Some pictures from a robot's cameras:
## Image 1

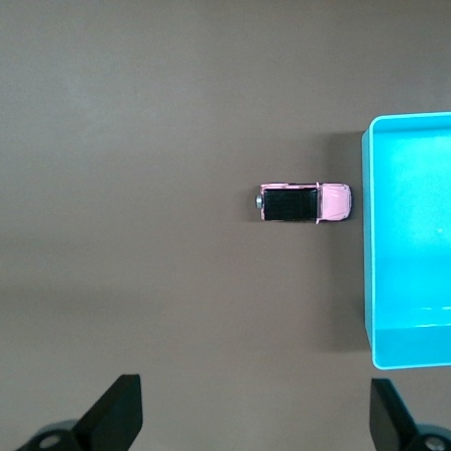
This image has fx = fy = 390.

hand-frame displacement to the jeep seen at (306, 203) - Right: 1.7 inches; up: 2.8 inches; forward: 14.9 inches
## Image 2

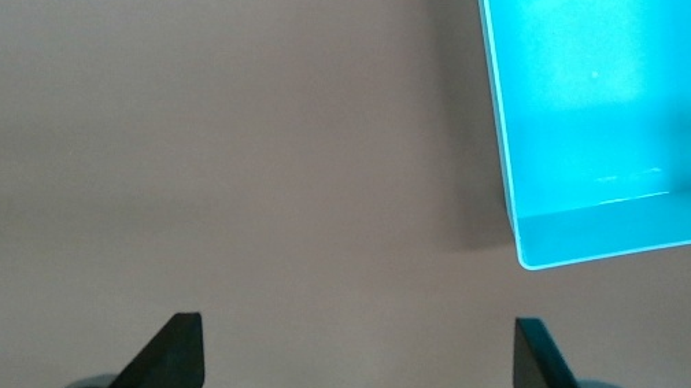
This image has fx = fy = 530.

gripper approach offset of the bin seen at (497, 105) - 14.6 inches
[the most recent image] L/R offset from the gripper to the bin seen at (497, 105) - Right: 4.5 inches
